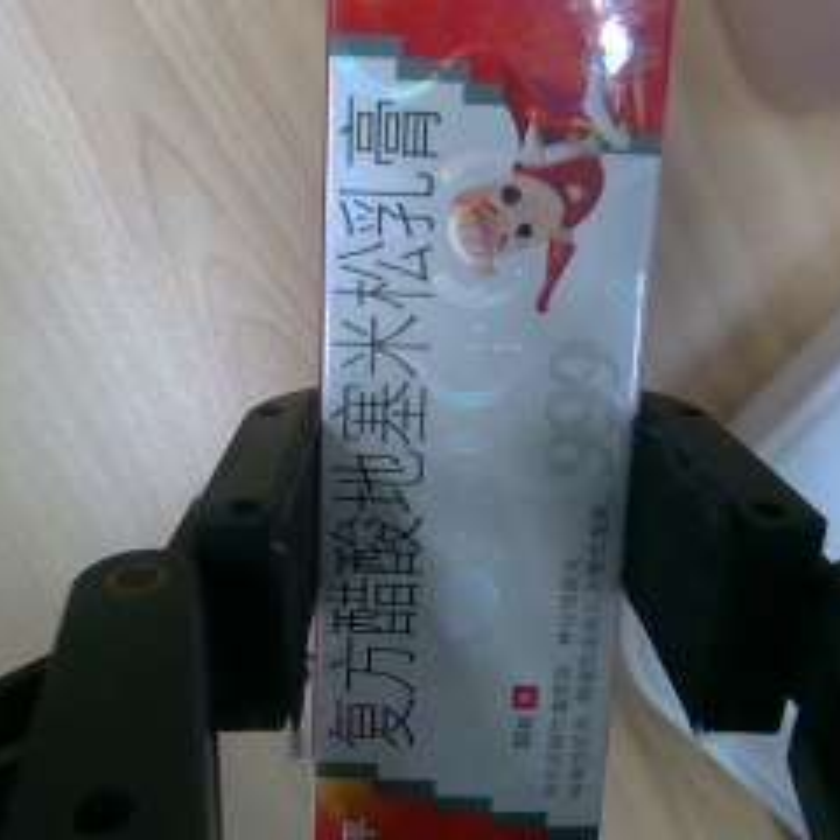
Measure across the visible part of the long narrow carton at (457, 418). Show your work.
Physical span ≈ 3.7 cm
Endpoints: (325, 416), (629, 422)
Span in pixels = √((629 − 325)² + (422 − 416)²) = 304 px
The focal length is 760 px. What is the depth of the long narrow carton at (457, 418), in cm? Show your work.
Distance from the camera = focal length × physical span ÷ span in pixels = 760 × 3.7 ÷ 304 = 9.2 cm
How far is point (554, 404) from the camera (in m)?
0.091
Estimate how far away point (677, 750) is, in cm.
20.2
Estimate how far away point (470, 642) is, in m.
0.094
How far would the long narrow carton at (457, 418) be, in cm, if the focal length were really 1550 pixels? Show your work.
Distance from the camera = focal length × physical span ÷ span in pixels = 1550 × 3.7 ÷ 304 = 18.9 cm
